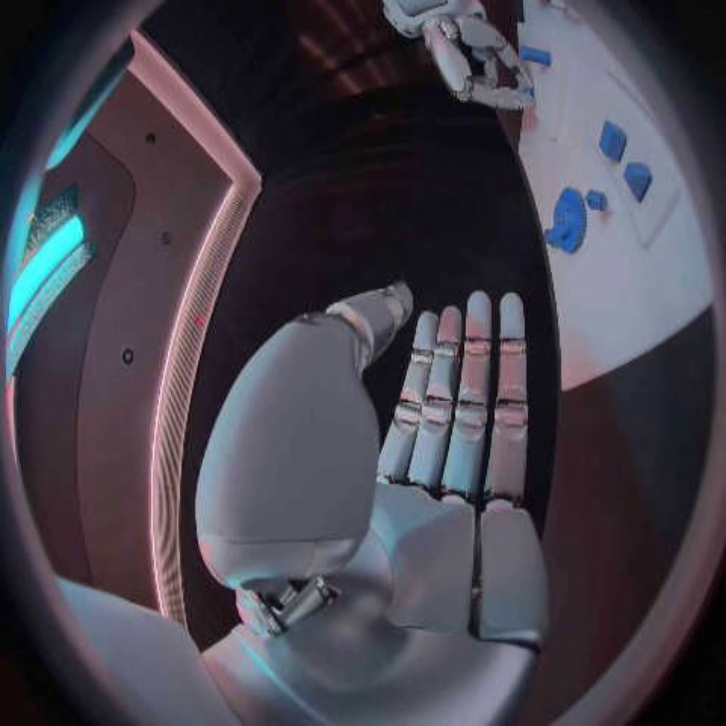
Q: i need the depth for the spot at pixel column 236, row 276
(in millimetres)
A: Approximately 1156 mm
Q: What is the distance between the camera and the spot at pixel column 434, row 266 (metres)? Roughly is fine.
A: Approximately 0.66 m
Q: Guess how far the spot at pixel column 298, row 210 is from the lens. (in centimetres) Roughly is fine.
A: Approximately 104 cm
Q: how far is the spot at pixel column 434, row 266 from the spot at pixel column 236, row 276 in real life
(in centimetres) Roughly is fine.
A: Approximately 121 cm
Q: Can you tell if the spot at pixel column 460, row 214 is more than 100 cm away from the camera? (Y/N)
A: N
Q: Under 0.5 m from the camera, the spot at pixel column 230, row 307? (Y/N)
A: N
